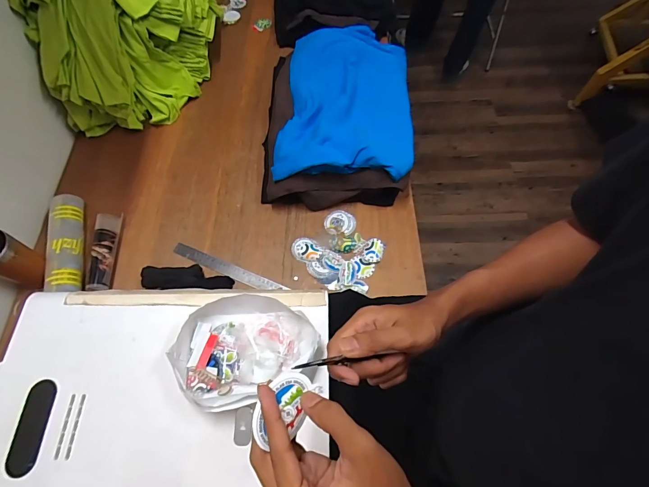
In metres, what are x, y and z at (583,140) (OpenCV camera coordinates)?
(1.393, -0.557, 1.911)

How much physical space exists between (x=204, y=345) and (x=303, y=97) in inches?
26.47

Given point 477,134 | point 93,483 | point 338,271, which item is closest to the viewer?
point 93,483

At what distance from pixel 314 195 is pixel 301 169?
71mm

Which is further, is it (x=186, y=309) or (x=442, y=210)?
(x=442, y=210)

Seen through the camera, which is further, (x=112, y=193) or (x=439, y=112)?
(x=439, y=112)

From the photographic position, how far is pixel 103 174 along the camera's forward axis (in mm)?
901

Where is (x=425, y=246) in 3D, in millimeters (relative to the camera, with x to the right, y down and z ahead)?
(469, 14, 1647)

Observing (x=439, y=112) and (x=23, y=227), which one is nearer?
(x=23, y=227)

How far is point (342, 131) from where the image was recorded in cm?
83.3

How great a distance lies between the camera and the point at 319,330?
0.550 metres

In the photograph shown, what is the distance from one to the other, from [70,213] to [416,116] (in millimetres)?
1819

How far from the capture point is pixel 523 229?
1.734 metres

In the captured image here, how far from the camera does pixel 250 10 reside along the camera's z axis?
46.75 inches

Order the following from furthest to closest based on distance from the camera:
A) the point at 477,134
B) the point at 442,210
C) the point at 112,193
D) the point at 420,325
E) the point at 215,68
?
1. the point at 477,134
2. the point at 442,210
3. the point at 215,68
4. the point at 112,193
5. the point at 420,325

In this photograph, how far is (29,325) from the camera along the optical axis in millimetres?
565

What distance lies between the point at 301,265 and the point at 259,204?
0.640 ft

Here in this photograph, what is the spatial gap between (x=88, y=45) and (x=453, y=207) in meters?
1.540

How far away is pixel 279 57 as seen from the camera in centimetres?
107.8

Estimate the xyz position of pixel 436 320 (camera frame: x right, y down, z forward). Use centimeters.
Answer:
(11.1, 7.7, 35.3)

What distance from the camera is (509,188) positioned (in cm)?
187.1

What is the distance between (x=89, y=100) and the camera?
0.874 metres

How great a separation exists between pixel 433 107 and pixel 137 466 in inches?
85.38
